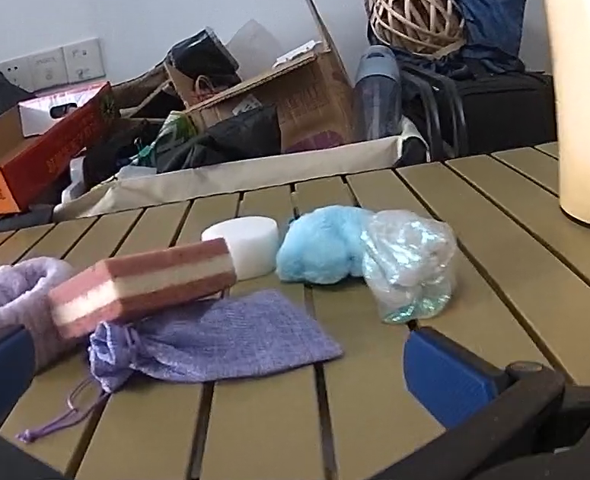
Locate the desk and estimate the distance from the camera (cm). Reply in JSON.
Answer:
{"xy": [561, 333], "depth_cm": 28.8}

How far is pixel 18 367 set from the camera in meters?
0.114

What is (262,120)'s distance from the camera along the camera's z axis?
0.728 meters

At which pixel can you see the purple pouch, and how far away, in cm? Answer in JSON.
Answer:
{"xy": [219, 345], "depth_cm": 31.7}

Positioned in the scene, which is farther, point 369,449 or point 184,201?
point 184,201

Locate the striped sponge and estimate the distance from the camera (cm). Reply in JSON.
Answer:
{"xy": [142, 292], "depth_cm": 30.1}

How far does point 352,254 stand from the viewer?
0.393 m

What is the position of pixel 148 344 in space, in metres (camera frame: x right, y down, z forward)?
(-0.080, 0.059, 0.302)

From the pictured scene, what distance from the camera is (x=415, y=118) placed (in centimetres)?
77.0

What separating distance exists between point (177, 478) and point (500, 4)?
3.274ft

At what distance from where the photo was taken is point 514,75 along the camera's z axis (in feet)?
2.951

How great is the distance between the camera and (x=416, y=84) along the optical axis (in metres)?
0.700

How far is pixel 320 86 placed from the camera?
2.650 feet

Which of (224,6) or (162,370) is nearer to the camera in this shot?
(162,370)

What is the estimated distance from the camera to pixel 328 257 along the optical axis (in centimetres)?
39.3

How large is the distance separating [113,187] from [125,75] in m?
0.560

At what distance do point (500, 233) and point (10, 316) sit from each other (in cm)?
35.9

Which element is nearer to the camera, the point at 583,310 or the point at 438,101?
the point at 583,310

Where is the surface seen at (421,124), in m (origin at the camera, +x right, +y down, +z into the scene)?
(0.171, -0.151, 0.733)

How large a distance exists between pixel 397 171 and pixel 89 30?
83.7 cm
